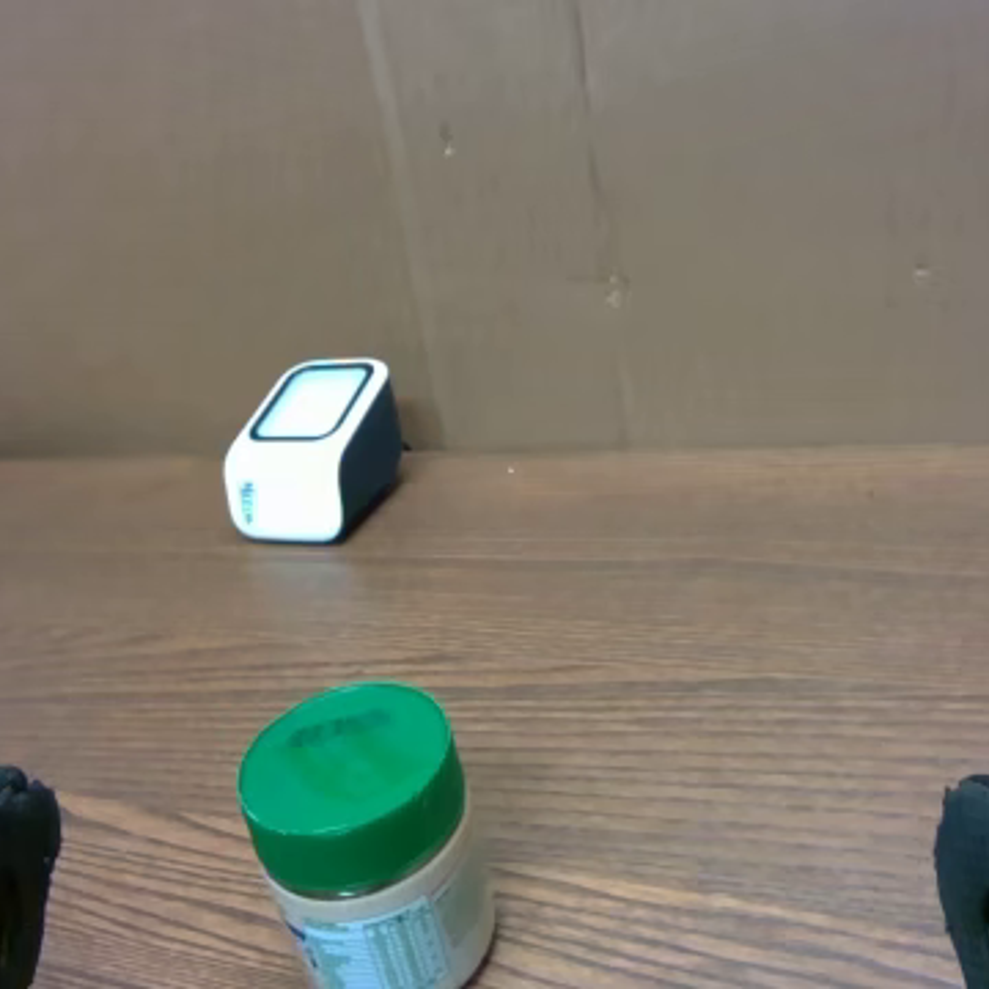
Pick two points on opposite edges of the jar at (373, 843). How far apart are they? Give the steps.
Physical size ≈ 6.0 cm
Opposite edges: (265, 871), (470, 819)
Size in the image = √((470 − 265)² + (871 − 819)²) = 211 px
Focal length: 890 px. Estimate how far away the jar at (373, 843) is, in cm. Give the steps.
Depth = focal length × physical size ÷ size in the image = 890 × 6.0 ÷ 211 = 25.3 cm
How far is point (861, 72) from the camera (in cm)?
50.3
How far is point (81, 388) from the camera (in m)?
0.82
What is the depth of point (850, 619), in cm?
42.5
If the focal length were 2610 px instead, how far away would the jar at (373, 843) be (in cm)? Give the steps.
Depth = focal length × physical size ÷ size in the image = 2610 × 6.0 ÷ 211 = 74.2 cm
